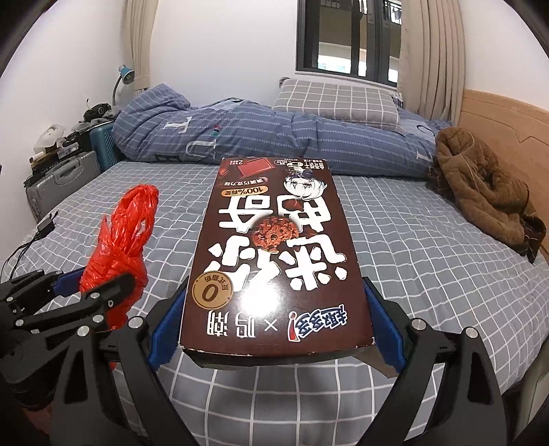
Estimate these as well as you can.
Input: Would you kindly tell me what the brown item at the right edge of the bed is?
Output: It is a bunched-up, fuzzy brown piece of fabric, like a blanket or a garment.
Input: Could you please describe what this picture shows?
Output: A black gripper holds a dark brown package with white lettering above a bed with a checked sheet, with a folded blue quilt, a pillow and a window in the background.
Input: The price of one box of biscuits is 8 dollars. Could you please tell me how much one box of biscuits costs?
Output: One box of biscuits costs 8 dollars.
Input: Give an estimate of the distance between the red bag located at (120,240) and the dark brown cookie box located at (275,254). Report lengths in millimetres.
Output: Roughly 134 millimeters in a straight line.
Input: From where this photo was taken, how far away is the red bag located at (120,240) in millimetres?
Output: Estimated at 140 millimeters.
Input: How far are the spot at pixel (383,184) and the spot at pixel (223,318) from each other in millimetres?
Output: Roughly 816 millimeters.
